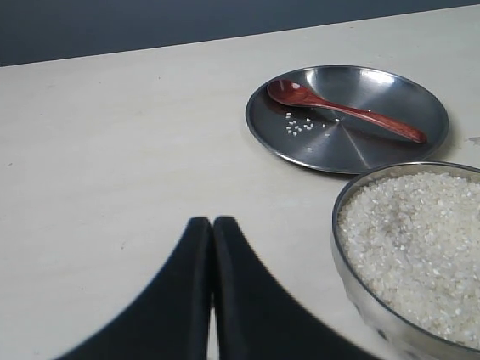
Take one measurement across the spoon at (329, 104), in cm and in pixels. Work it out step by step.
Physical size ≈ 17.0 cm
Endpoints: (267, 87), (421, 131)
Apparent size = √((421 − 267)² + (131 − 87)²) = 160 px
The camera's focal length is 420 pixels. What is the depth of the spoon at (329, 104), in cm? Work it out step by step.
Depth = focal length × physical size ÷ apparent size = 420 × 17.0 ÷ 160 = 44.6 cm
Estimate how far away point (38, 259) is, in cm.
33.2
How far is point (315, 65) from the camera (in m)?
0.569
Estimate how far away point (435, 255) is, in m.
0.251
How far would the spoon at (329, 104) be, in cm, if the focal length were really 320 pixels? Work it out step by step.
Depth = focal length × physical size ÷ apparent size = 320 × 17.0 ÷ 160 = 34.0 cm
